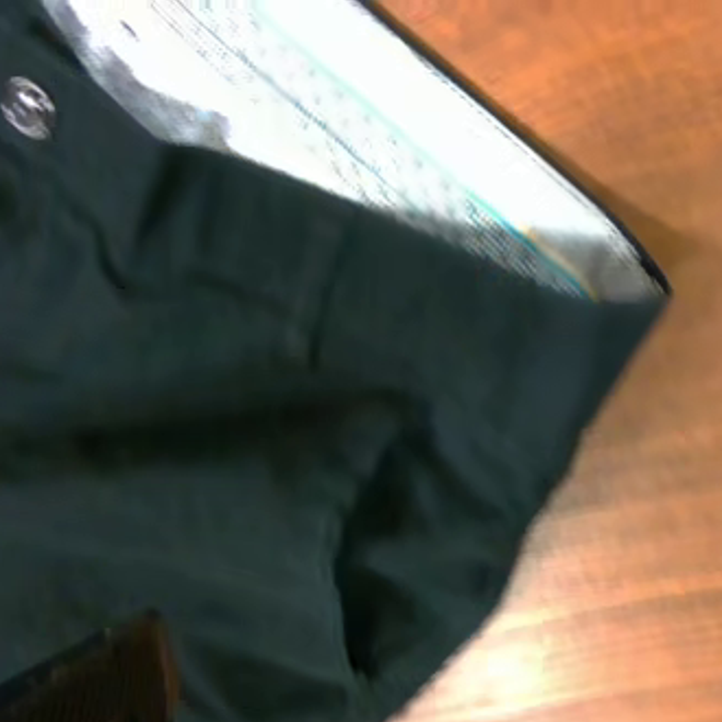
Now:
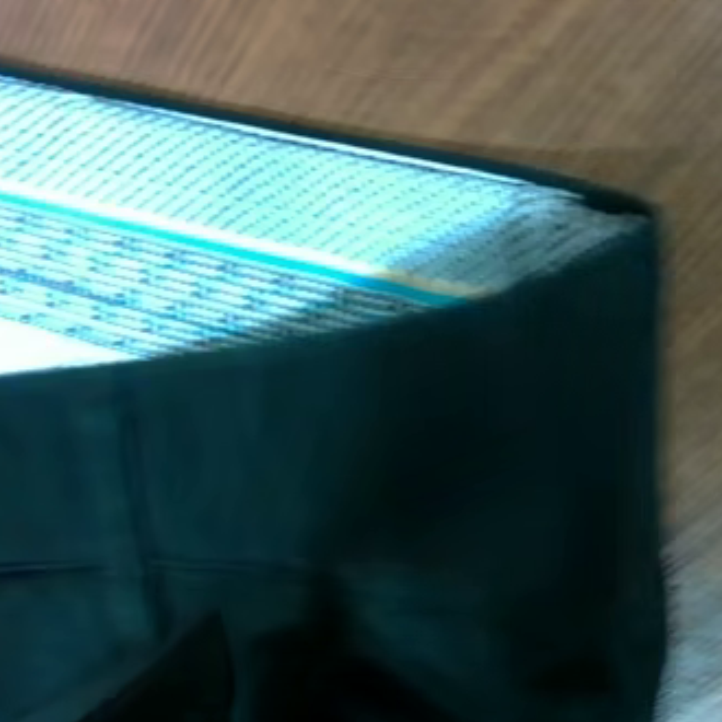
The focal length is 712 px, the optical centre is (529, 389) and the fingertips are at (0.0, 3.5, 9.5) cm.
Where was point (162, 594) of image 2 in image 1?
[318, 345]
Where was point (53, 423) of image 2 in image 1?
[297, 215]
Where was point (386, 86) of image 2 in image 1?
[576, 139]
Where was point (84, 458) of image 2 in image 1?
[308, 243]
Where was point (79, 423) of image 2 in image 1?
[314, 223]
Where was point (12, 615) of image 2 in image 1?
[219, 308]
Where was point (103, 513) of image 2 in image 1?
[306, 279]
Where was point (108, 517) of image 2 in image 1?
[307, 283]
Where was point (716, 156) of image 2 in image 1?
[717, 270]
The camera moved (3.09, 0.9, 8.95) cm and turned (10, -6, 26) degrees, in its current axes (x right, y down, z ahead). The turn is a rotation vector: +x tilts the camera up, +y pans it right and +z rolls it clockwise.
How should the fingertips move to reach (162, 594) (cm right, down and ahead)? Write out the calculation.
In image 1: (318, 345)
Lens distortion: small
With the camera's turn undone = (318, 345) rotated by (-10, 6, -26) degrees = (422, 545)
Disparity in x = 422 − 162 = 260 px
Pixels from centre = 422 − 529 = -107 px
Depth = (focal length × move right − pixels from centre × move ahead) / disparity = (712 × 3.09 − (-107) × 8.95) / 260 = (2200.08 − (-957.65)) / 260 = 3157.73 / 260 = 12.1 cm
Right of the camera = (x − centre x) × depth / focal length = (162 − 529) × 12.1 / 712 = -6.2 cm
Down from the camera = (y − centre y) × depth / focal length = (594 − 389) × 12.1 / 712 = 3.5 cm
Offset = (right, down, depth) − fingertips = (-6.2, 3.5, 12.1) − (0.0, 3.5, 9.5) = (-6.2, 0.0, 2.6) cm
Between the fingers? no
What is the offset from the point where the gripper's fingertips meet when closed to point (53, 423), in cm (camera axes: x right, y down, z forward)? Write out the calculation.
In image 1: (297, 215)
Lens distortion: small
With the camera's turn undone = (297, 215) rotated by (-10, 6, -26) degrees = (355, 439)
Disparity in x = 355 − 53 = 302 px
Pixels from centre = 355 − 529 = -174 px
Depth = (focal length × move right − pixels from centre × move ahead) / disparity = (712 × 3.09 − (-174) × 8.95) / 302 = (2200.08 − (-1557.3)) / 302 = 3757.38 / 302 = 12.4 cm
Right of the camera = (x − centre x) × depth / focal length = (53 − 529) × 12.4 / 712 = -8.3 cm
Down from the camera = (y − centre y) × depth / focal length = (423 − 389) × 12.4 / 712 = 0.6 cm
Offset = (right, down, depth) − fingertips = (-8.3, 0.6, 12.4) − (0.0, 3.5, 9.5) = (-8.3, -2.9, 2.9) cm
Between the fingers? no
